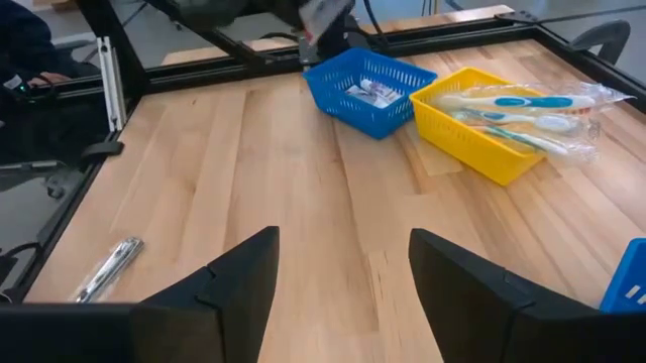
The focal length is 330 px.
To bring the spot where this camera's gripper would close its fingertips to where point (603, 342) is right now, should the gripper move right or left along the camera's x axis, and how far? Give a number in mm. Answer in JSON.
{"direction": "right", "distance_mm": 26}

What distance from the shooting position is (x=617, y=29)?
1.641 ft

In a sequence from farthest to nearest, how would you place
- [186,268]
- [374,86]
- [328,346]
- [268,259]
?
[374,86], [186,268], [328,346], [268,259]

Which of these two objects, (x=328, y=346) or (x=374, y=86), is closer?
(x=328, y=346)

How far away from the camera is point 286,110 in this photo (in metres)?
0.507

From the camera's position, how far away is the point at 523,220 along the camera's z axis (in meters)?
0.320

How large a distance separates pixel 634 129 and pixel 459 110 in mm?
219

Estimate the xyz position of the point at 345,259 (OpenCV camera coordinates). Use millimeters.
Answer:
(24, 72, 310)

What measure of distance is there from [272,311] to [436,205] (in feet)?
0.643

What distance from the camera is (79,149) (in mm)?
549

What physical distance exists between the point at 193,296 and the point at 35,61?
2.525ft

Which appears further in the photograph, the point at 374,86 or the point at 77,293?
the point at 374,86

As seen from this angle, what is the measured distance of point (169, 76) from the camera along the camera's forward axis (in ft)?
1.989

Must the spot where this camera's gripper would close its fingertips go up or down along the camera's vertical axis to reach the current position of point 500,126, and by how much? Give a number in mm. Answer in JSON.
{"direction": "up", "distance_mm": 78}

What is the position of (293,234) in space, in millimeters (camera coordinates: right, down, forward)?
(-28, 52, 337)

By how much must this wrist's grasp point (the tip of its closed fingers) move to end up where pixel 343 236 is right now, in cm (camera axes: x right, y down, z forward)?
(1.3, 3.4, 22.0)

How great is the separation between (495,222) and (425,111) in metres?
0.145

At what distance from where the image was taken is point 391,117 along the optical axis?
16.02 inches

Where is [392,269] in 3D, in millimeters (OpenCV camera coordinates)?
(65, 78, 298)

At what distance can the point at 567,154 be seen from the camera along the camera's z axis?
0.278m

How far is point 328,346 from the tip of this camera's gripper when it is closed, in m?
0.183

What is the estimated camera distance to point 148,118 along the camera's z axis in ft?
1.760

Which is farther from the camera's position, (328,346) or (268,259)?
(328,346)

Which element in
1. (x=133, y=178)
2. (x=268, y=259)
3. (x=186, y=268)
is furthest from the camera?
(x=133, y=178)

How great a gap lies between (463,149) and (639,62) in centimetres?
38.4

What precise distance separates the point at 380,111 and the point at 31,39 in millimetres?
642

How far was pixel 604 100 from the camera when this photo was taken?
0.288 m
